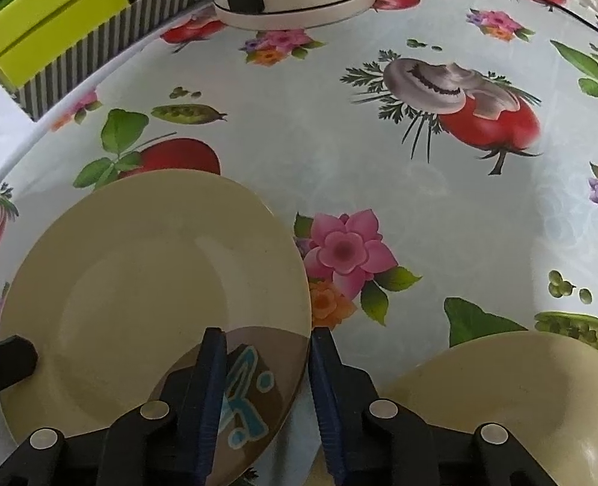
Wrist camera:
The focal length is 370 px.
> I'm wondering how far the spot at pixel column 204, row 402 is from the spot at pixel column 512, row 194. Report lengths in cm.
~15.8 centimeters.
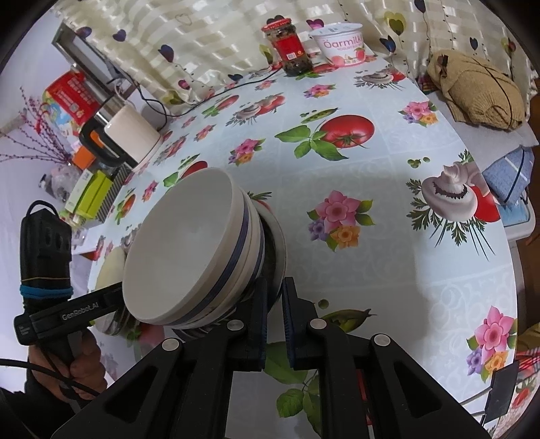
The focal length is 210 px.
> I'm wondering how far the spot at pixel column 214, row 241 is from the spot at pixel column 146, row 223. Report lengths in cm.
~6.2 centimeters.
